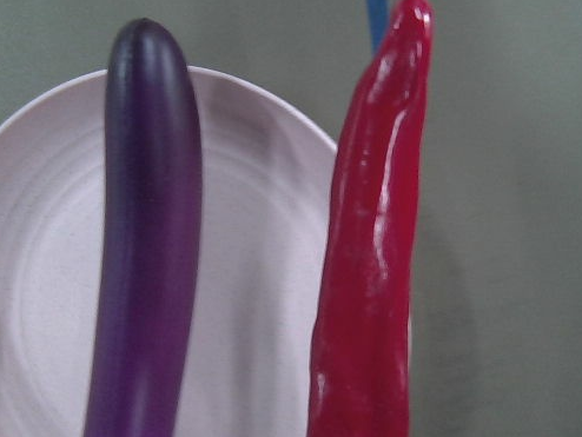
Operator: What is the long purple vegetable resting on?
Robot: It is resting on a pale, round plate.
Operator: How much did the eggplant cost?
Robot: I can't tell its price from the photo.
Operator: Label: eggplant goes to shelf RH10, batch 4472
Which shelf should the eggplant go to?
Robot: Shelf RH10
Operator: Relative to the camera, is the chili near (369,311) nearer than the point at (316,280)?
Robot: Yes
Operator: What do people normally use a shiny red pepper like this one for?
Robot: Cooking and flavoring food
